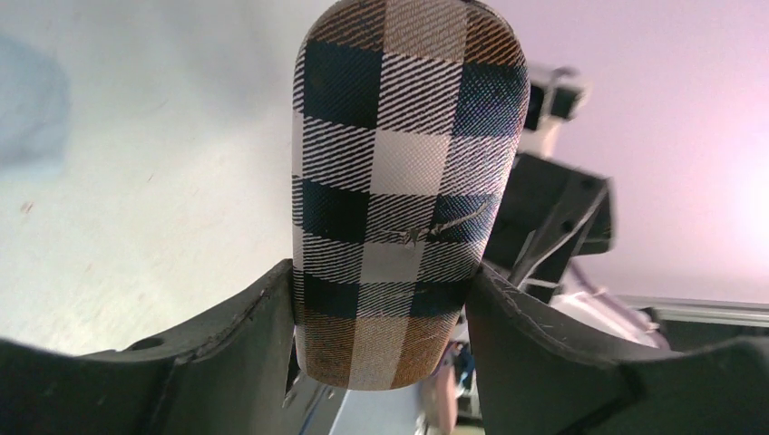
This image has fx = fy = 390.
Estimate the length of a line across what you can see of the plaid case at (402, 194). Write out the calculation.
Physical size ≈ 6.0 cm
Opposite edges: (293, 193), (500, 196)
Size in pixels = √((500 − 293)² + (196 − 193)²) = 207 px
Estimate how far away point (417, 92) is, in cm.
9.5
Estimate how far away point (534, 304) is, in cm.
9.5
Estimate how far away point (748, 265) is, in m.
0.708
